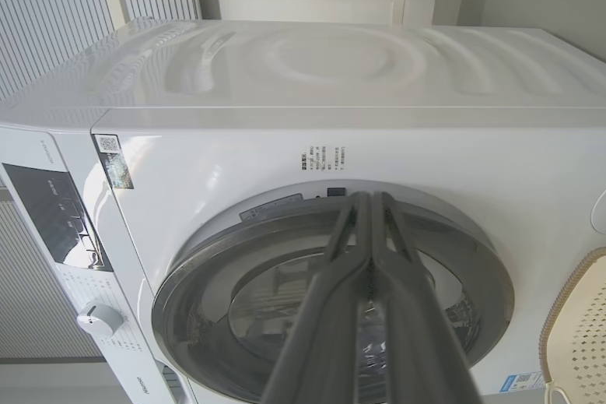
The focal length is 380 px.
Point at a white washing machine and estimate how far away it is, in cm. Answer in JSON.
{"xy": [183, 151], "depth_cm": 39.8}
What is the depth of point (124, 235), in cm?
45.2
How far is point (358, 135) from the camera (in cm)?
40.7
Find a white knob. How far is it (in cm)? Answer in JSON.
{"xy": [99, 321], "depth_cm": 52.5}
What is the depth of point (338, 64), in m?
0.59
